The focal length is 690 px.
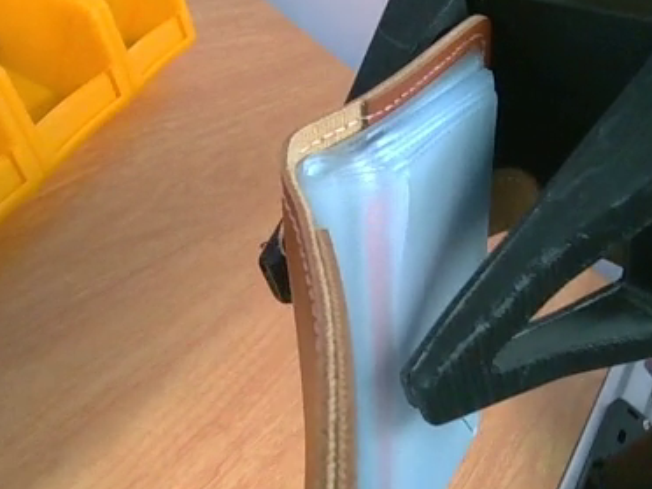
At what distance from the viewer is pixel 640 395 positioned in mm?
585

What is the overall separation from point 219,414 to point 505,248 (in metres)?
0.307

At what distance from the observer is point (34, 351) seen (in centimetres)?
37.2

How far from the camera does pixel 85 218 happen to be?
1.487ft

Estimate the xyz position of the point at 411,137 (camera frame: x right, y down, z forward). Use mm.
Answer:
(15, -18, 121)

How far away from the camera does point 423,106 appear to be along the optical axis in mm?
128

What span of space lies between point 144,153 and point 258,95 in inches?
6.24

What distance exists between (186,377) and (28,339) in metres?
0.089

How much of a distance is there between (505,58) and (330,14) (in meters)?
0.662

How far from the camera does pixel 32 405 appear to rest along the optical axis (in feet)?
1.147

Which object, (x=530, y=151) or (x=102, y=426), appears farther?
(x=102, y=426)

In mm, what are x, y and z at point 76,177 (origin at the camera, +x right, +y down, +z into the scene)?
(-170, -45, 475)

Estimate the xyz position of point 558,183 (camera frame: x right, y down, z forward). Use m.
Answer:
(0.040, -0.010, 0.118)

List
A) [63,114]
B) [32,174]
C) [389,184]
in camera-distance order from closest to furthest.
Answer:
[389,184], [32,174], [63,114]

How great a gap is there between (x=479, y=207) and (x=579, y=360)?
0.125 ft

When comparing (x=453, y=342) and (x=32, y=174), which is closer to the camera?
(x=453, y=342)

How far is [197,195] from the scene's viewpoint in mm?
515

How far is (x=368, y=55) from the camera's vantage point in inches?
6.34

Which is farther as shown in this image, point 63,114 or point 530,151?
point 63,114

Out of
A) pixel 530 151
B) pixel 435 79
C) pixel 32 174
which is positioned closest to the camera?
pixel 435 79

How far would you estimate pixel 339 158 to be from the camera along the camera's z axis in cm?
11.0

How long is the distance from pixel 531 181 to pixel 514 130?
14 millimetres

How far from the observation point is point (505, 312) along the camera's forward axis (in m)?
0.114
